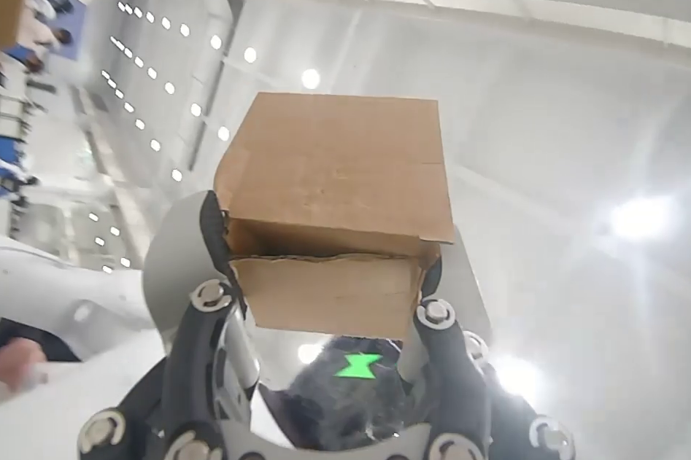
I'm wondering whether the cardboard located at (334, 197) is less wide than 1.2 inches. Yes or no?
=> no
